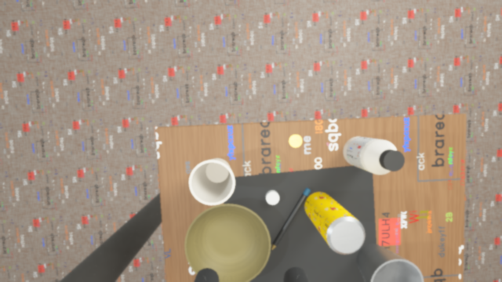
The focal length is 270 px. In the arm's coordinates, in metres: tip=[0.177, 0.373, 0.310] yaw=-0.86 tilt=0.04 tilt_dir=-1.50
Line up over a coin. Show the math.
Coin: at (295, 140)
Where the gripper would land: (244, 164)
Error right in the image ≈ 0.093 m
Error up in the image ≈ 0.043 m
Image right, in the arm's axes = (cos(yaw), sin(yaw)) = (cos(-0.86), sin(-0.86)) = (0.652, -0.758)
Image up, in the arm's axes = (-sin(yaw), cos(yaw)) = (0.758, 0.652)
Move = error right * image right + error up * image up = 0.093 * (0.652, -0.758) + 0.043 * (0.758, 0.652) = (0.093, -0.042) m
Target = tip + move = (0.177, 0.373) + (0.093, -0.042) = (0.270, 0.331) m
Length of the move = sqrt(0.093^2 + (-0.042)^2) = 0.102 m
Lined up already (within 0.02 m)? 0.102 >= 0.02, so no
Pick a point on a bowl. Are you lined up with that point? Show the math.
Bowl: at (228, 243)
Where the gripper would land: (244, 164)
Error right in the image ≈ -0.030 m
Error up in the image ≈ -0.144 m
Image right, in the arm's axes = (cos(yaw), sin(yaw)) = (cos(-0.86), sin(-0.86)) = (0.652, -0.758)
Image up, in the arm's axes = (-sin(yaw), cos(yaw)) = (0.758, 0.652)
Move = error right * image right + error up * image up = -0.030 * (0.652, -0.758) + (-0.144) * (0.758, 0.652) = (-0.129, -0.071) m
Target = tip + move = (0.177, 0.373) + (-0.129, -0.071) = (0.048, 0.302) m
Length of the move = sqrt((-0.129)^2 + (-0.071)^2) = 0.147 m
Lined up (within 0.02 m)? 0.147 >= 0.02, so no
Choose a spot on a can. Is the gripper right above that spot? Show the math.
Can: at (335, 223)
Where the gripper would land: (244, 164)
Error right in the image ≈ 0.120 m
Error up in the image ≈ -0.060 m
Image right, in the arm's axes = (cos(yaw), sin(yaw)) = (cos(-0.86), sin(-0.86)) = (0.652, -0.758)
Image up, in the arm's axes = (-sin(yaw), cos(yaw)) = (0.758, 0.652)
Move = error right * image right + error up * image up = 0.120 * (0.652, -0.758) + (-0.060) * (0.758, 0.652) = (0.033, -0.130) m
Target = tip + move = (0.177, 0.373) + (0.033, -0.130) = (0.210, 0.243) m
Length of the move = sqrt(0.033^2 + (-0.130)^2) = 0.134 m
Lined up (within 0.02 m)? 0.134 >= 0.02, so no
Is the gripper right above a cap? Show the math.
Cap: at (272, 197)
Where the gripper would land: (244, 164)
Error right in the image ≈ 0.050 m
Error up in the image ≈ -0.059 m
Image right, in the arm's axes = (cos(yaw), sin(yaw)) = (cos(-0.86), sin(-0.86)) = (0.652, -0.758)
Image up, in the arm's axes = (-sin(yaw), cos(yaw)) = (0.758, 0.652)
Move = error right * image right + error up * image up = 0.050 * (0.652, -0.758) + (-0.059) * (0.758, 0.652) = (-0.012, -0.076) m
Target = tip + move = (0.177, 0.373) + (-0.012, -0.076) = (0.165, 0.297) m
Length of the move = sqrt((-0.012)^2 + (-0.076)^2) = 0.077 m
Lined up (within 0.02 m)? 0.077 >= 0.02, so no
